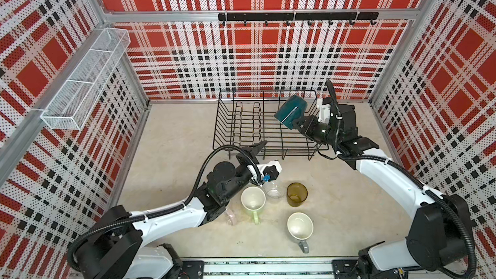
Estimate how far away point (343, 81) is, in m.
1.21
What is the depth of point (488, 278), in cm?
67.9
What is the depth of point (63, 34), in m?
0.74
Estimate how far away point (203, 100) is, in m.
1.31
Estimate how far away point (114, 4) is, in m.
0.89
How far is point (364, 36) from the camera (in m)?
1.00
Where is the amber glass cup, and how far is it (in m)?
(297, 193), 0.901 m
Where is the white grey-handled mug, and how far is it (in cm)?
(300, 226), 85.1 cm
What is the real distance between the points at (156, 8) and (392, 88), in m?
1.08
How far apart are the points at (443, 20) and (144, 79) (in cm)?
123.4
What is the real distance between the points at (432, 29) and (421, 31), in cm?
5.5
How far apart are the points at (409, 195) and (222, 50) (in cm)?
86.9
